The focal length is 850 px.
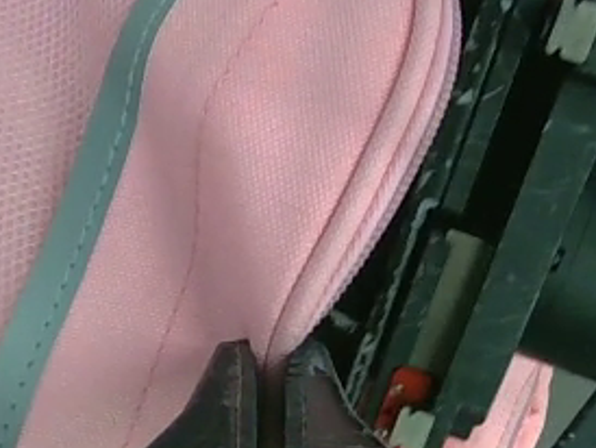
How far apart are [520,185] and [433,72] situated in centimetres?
2.9

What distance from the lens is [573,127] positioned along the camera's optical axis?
147 mm

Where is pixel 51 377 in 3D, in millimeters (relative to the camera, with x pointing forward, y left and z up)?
(154, 46, -28)

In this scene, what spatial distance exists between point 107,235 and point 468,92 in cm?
7.1

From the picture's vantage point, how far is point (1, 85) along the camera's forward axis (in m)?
0.167

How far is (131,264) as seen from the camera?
15.6 centimetres

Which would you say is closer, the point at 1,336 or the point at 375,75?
the point at 375,75

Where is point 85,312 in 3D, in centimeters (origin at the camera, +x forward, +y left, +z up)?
(15.5, 3.9, -1.6)

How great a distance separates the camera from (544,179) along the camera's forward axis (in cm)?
14.9

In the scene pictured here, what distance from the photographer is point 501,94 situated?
6.02 inches

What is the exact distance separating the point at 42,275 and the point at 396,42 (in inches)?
3.04

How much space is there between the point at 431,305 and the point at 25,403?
7.8 cm

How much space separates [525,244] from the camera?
152 mm

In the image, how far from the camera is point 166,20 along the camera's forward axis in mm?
157

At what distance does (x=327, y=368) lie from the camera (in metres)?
0.127

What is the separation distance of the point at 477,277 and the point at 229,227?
48 millimetres

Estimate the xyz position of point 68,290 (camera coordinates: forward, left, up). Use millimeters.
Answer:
(156, 43, -12)

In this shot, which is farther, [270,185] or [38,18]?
[38,18]

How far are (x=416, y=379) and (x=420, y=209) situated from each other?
0.033 m

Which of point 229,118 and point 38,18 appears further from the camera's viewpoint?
point 38,18

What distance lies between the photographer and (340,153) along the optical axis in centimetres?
13.9
